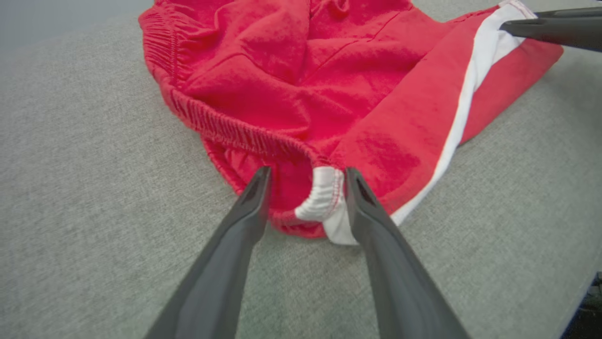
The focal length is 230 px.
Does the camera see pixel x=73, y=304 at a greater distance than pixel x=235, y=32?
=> Nope.
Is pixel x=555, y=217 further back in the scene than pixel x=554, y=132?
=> Nope.
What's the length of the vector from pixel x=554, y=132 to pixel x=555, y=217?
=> The 3D distance between pixel x=554, y=132 and pixel x=555, y=217 comes to 68 millimetres.
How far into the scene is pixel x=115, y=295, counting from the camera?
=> Pixel x=115, y=295 is at a depth of 91 millimetres.
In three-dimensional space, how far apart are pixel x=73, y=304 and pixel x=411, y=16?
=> The distance separating pixel x=73, y=304 and pixel x=411, y=16 is roughly 264 millimetres.
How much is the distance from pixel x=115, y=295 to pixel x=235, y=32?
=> Pixel x=115, y=295 and pixel x=235, y=32 are 153 millimetres apart.
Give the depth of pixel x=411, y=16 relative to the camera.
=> The camera is separated from pixel x=411, y=16 by 175 millimetres.
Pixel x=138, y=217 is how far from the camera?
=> From where the picture was taken, pixel x=138, y=217 is about 109 millimetres away.
